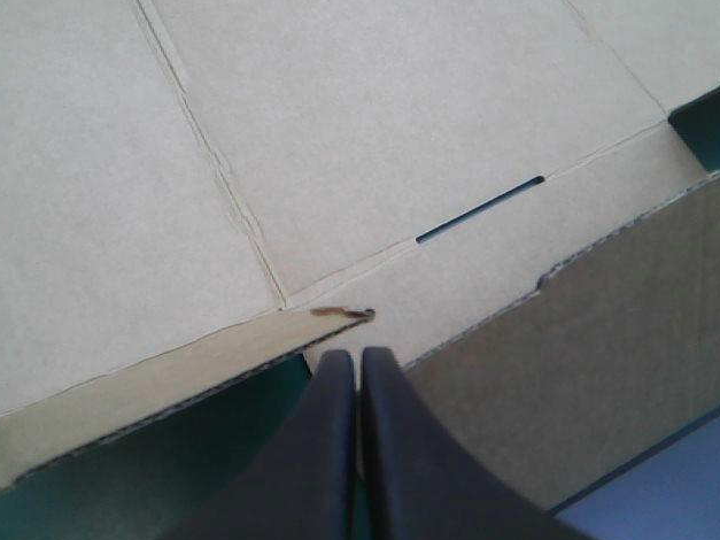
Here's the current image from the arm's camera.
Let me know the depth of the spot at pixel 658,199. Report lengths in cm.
24.0
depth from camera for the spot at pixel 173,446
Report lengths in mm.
215
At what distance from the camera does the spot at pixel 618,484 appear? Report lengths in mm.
211
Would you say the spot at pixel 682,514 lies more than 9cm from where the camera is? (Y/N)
Y
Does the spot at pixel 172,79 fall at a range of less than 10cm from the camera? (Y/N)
N
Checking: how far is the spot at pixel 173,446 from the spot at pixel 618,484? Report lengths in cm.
16.2
